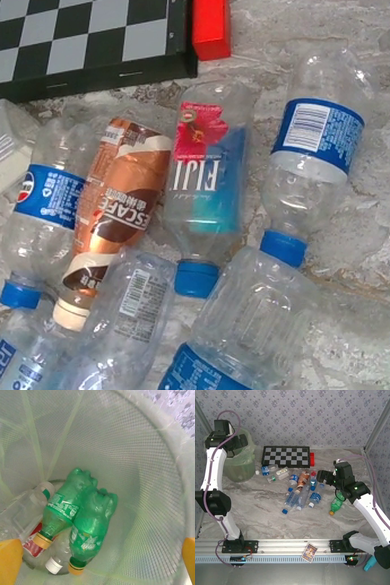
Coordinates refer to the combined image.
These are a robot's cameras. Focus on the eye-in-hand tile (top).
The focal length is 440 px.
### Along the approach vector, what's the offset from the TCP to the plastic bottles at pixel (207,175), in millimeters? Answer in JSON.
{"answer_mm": 209}

